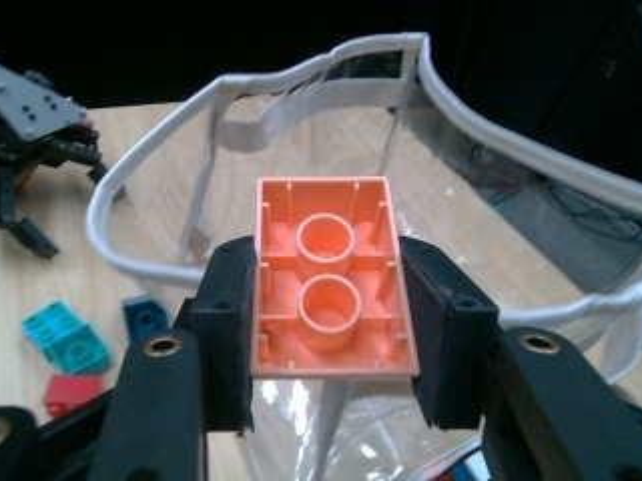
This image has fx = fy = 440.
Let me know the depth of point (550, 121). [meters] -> It's about 1.509 m away.
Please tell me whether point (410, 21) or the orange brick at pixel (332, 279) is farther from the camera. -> That's point (410, 21).
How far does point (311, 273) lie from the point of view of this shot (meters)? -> Somewhere near 0.097 m.
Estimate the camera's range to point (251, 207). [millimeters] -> It's 460 mm away.
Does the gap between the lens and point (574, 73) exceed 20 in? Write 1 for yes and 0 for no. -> 1
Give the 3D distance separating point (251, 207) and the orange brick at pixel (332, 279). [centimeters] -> I get 38.0 cm.
